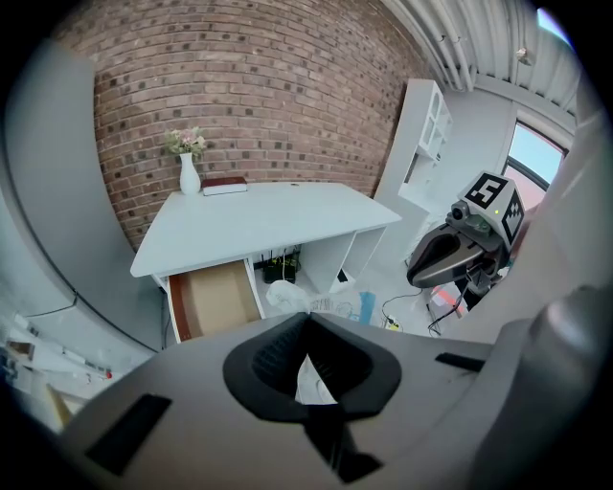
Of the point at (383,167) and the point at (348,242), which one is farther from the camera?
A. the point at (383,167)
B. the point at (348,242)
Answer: A
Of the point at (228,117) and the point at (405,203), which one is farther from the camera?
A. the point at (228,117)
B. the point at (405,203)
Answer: B
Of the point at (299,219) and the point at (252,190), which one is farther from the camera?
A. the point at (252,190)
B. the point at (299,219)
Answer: A
